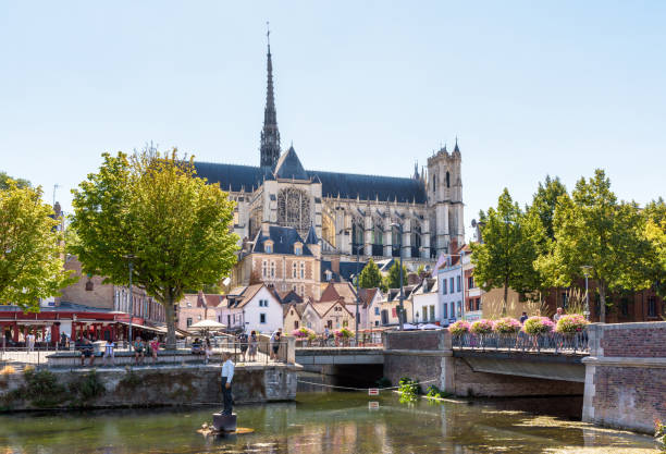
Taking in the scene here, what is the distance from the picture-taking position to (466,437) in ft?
78.8

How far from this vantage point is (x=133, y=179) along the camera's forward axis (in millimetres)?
41000

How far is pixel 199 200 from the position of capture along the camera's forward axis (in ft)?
135

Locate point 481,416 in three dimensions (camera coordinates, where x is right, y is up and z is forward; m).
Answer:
(5.74, -7.31, 29.19)

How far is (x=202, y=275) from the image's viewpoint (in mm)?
40438

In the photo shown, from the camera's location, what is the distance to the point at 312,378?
192 feet

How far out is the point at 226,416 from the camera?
81.7 feet

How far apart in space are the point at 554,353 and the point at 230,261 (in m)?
19.5

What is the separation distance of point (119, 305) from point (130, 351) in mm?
20644

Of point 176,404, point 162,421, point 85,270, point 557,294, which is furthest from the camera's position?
point 557,294

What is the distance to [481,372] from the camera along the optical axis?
3716 centimetres

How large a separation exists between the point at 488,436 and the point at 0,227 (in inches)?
1080

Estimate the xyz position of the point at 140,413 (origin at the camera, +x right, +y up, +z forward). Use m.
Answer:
(-7.87, -7.62, 30.95)

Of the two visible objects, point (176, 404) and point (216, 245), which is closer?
point (176, 404)

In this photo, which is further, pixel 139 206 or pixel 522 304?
pixel 522 304

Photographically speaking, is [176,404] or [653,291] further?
[653,291]

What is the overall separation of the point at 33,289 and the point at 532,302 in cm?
2968

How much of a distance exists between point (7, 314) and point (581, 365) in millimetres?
36746

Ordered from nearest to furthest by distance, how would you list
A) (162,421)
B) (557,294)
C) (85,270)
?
(162,421)
(85,270)
(557,294)

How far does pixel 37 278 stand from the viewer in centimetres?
3841

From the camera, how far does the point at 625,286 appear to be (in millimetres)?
40906

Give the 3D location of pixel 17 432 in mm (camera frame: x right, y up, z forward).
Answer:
(-10553, -6890, 25312)

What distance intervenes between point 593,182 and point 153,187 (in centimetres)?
2367
